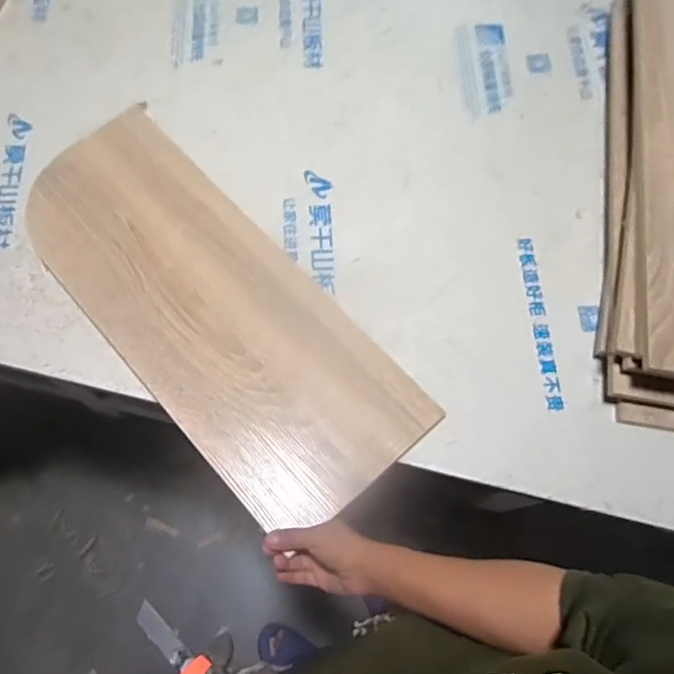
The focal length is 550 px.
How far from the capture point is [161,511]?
139.0cm

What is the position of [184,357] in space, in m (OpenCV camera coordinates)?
(-0.181, 0.025, 0.634)

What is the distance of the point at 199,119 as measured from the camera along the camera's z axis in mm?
782

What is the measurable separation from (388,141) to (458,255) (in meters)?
0.20

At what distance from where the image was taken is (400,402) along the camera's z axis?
63.2cm

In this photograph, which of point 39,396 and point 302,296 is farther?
point 39,396

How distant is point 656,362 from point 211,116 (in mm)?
638

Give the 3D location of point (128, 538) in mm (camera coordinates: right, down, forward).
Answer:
(-553, 533, 1374)

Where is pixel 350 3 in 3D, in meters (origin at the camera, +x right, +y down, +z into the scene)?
(0.016, -0.505, 0.871)

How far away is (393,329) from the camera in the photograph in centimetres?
68.4

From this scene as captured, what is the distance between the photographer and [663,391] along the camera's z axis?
24.58 inches

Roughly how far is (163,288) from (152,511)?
0.93 meters

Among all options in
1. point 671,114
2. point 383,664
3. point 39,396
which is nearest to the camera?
point 383,664

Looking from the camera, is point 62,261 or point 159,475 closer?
point 62,261

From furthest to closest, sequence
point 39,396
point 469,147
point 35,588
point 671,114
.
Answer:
1. point 39,396
2. point 35,588
3. point 469,147
4. point 671,114

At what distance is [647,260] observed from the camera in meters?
0.62

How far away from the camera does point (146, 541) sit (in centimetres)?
136.3

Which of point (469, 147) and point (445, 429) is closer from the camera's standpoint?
point (445, 429)

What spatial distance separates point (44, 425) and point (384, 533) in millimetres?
945

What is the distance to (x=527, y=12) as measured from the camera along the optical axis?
0.89 metres

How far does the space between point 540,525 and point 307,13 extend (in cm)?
115.0

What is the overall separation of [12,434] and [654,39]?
1.56m

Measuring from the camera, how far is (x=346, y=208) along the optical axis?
0.74 m
